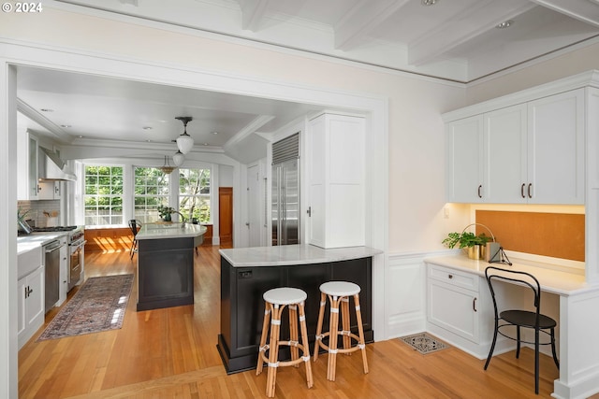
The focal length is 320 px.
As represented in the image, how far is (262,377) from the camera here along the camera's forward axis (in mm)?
2680

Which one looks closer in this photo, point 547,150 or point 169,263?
point 547,150

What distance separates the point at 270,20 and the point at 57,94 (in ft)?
10.3

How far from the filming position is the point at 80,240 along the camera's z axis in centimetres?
551

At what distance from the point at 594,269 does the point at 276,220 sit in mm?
3472

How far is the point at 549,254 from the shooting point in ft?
10.2

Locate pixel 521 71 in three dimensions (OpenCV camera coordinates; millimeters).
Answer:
(2285, -1318, 3334)

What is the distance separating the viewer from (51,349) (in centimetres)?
316

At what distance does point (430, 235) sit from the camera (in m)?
3.69

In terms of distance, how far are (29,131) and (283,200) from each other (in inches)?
176

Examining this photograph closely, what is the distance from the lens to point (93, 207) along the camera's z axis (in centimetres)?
891

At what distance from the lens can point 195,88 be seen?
2584mm

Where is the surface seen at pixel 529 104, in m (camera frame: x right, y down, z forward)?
(2.05, -0.85, 2.89)

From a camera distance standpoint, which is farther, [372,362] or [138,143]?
[138,143]

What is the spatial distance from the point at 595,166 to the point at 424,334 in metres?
2.20

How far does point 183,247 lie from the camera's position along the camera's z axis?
15.0 feet

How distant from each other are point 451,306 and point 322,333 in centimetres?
134

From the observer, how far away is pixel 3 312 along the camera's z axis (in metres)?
2.09

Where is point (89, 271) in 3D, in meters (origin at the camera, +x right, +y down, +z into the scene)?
(-4.22, 1.45, 6.51)

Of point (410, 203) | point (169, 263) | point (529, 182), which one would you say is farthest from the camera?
point (169, 263)

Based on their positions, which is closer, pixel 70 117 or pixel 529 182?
pixel 529 182

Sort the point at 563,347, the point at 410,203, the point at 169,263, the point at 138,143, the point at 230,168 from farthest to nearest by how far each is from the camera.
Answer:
1. the point at 230,168
2. the point at 138,143
3. the point at 169,263
4. the point at 410,203
5. the point at 563,347

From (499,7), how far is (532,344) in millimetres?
3037
